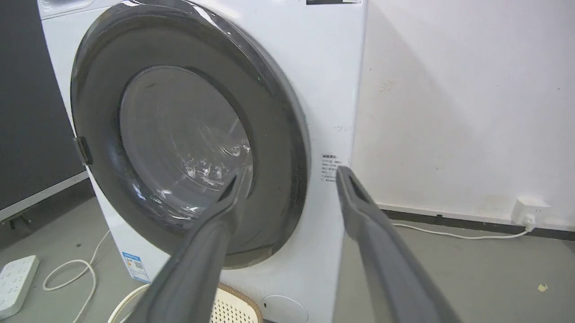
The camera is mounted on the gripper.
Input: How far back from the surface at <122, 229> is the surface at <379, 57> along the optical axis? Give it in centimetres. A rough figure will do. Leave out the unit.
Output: 17
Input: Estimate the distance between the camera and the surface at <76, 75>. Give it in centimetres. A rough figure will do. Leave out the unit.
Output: 38
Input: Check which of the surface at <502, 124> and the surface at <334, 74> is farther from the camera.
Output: surface at <502, 124>
